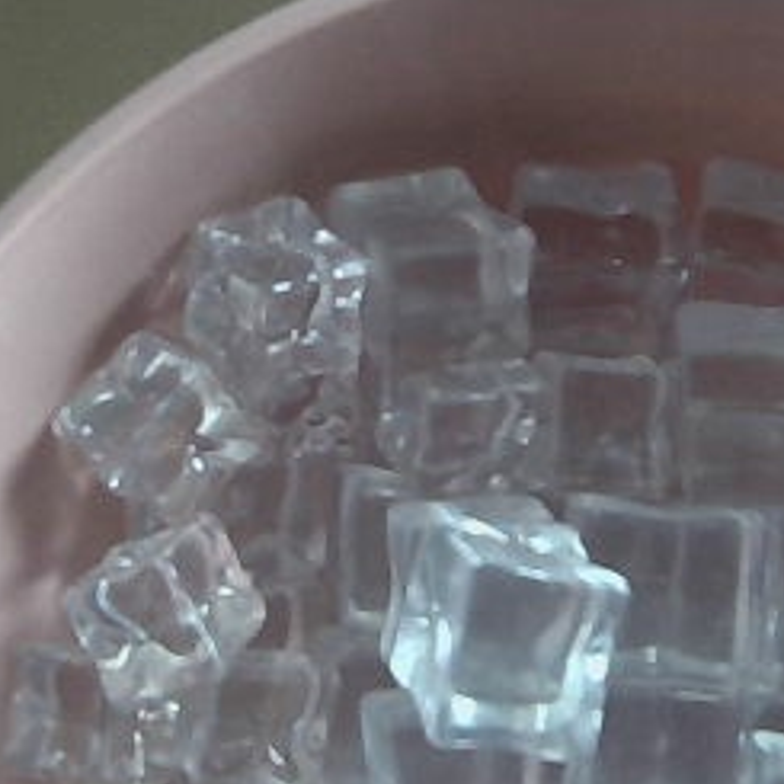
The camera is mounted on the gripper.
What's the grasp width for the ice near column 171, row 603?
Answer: To grasp the ice near column 171, row 603, the gripper must open about 24 mm.
